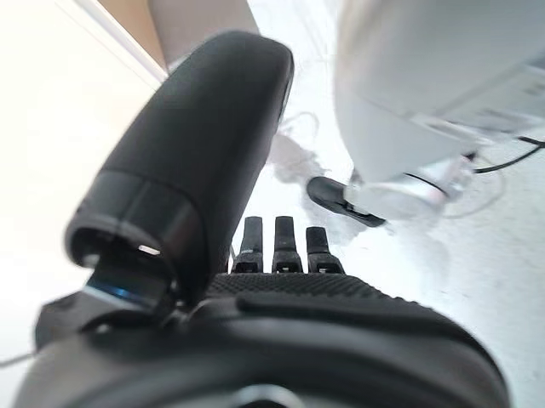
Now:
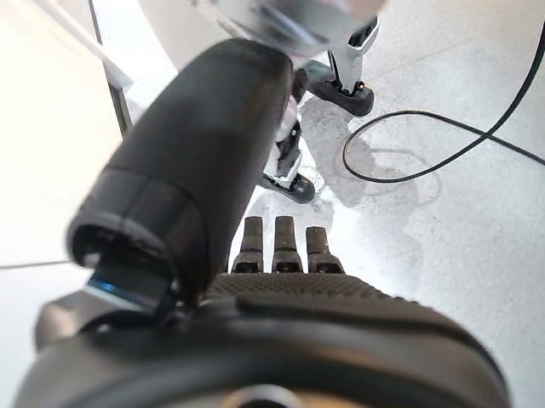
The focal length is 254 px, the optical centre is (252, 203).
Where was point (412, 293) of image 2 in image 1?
[503, 319]
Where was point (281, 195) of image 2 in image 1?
[353, 219]
